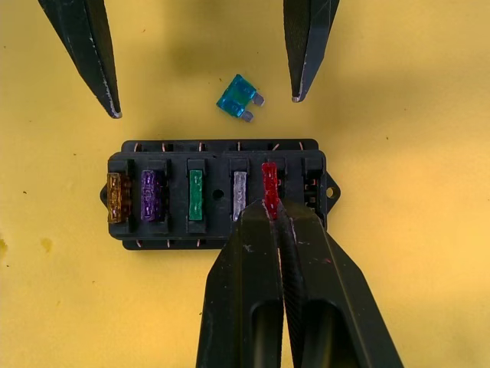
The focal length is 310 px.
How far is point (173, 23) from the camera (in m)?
0.152
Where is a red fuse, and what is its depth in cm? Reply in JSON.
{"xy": [272, 195], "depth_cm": 9.7}
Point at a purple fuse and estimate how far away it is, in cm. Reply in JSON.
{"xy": [151, 198], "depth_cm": 12.6}
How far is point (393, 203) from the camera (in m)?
0.158
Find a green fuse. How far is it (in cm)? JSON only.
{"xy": [194, 174], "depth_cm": 13.2}
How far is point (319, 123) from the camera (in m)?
0.157
